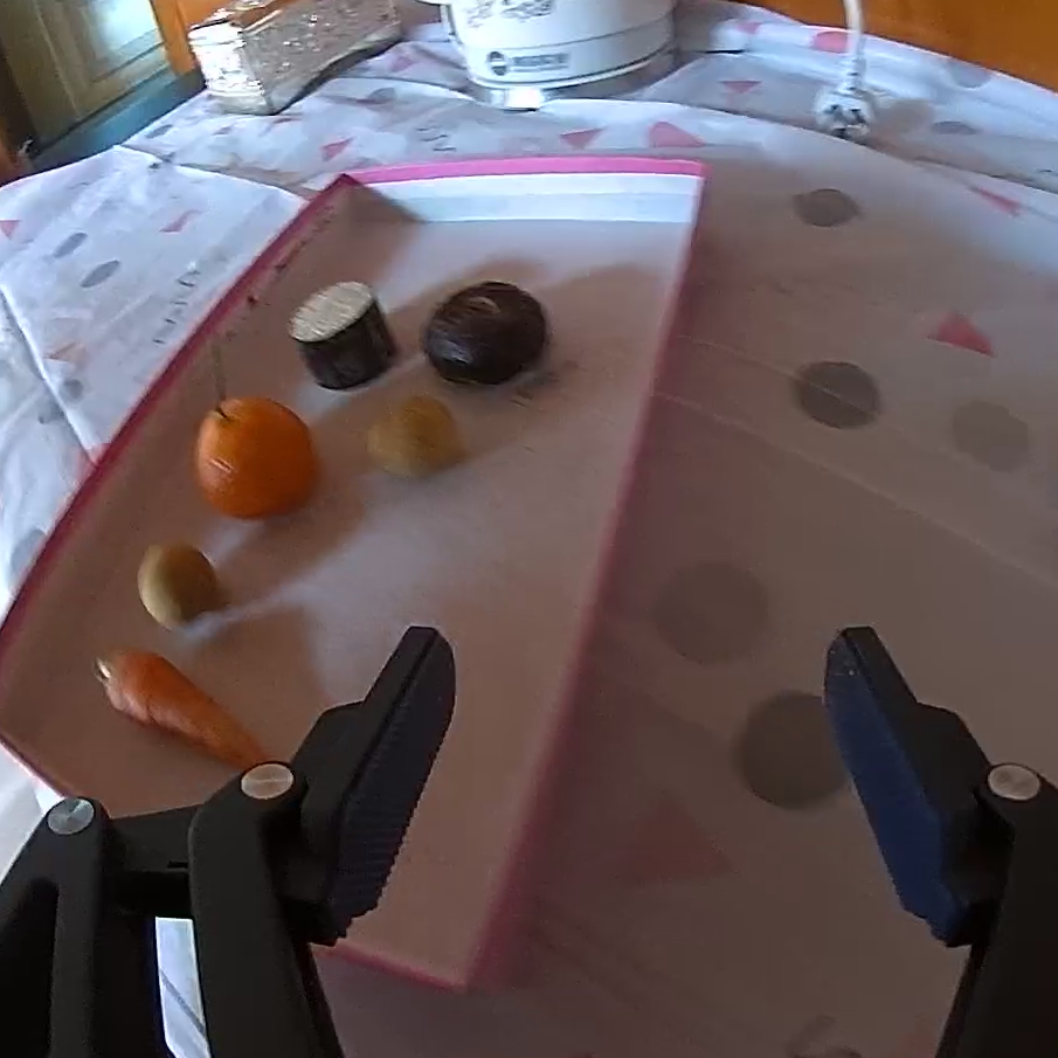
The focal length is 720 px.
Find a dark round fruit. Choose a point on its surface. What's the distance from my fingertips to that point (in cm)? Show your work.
Where the fingertips would meet: at (642, 641), depth ≈ 12.9 cm
Dark round fruit: at (488, 333), depth ≈ 23.2 cm
Forward = object depth − fingertip depth = 23.2 − 12.9 = 10.3 cm
Right of the fingertips ≈ -5.0 cm
Down from the fingertips ≈ -7.3 cm
Straight-line distance = √(forward² + right² + down²) = √(10.3² + (-5.0)² + (-7.3)²) = 13.6 cm
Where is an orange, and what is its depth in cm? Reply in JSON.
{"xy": [254, 460], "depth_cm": 19.7}
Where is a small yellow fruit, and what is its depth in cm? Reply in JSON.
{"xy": [175, 576], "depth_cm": 18.1}
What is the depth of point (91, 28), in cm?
256.3
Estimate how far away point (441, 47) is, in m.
0.54
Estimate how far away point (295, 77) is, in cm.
51.4
